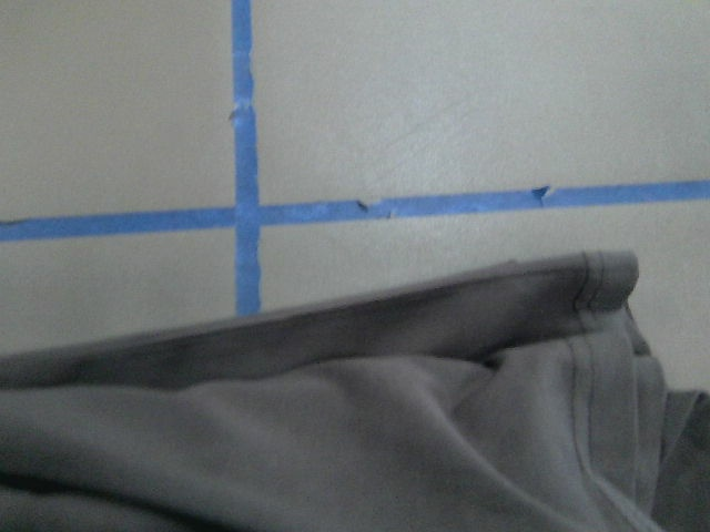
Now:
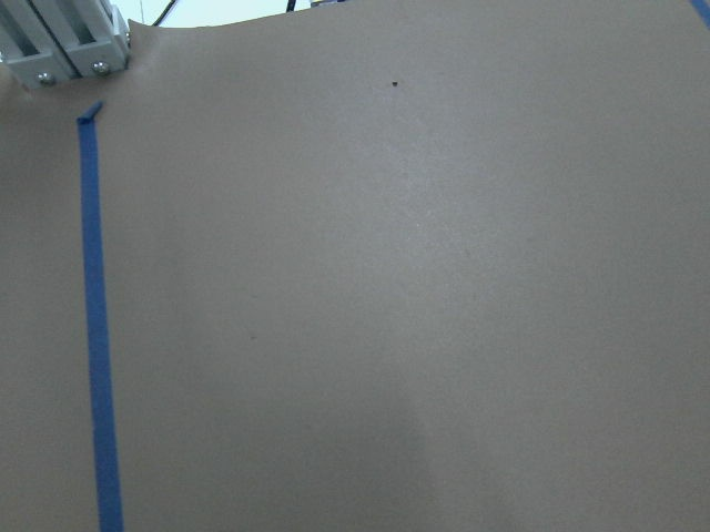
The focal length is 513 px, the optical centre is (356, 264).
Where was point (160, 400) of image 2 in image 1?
out of view
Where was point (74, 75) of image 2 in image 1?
out of view
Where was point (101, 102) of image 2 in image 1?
out of view
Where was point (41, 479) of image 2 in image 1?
out of view
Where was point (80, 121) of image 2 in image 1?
out of view
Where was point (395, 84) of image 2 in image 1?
out of view
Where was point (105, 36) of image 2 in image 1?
out of view
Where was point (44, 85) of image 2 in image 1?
out of view
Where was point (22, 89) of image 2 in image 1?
out of view
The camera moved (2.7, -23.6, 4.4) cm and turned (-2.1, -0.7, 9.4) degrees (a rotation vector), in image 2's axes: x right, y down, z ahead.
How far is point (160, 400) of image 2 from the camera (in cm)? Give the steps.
Match in image 1: out of view, so can't triangulate
Depth by eye ≈ 24.1 cm
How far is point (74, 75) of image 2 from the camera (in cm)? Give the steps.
Match in image 1: out of view, so can't triangulate
Depth by eye ≈ 32.0 cm
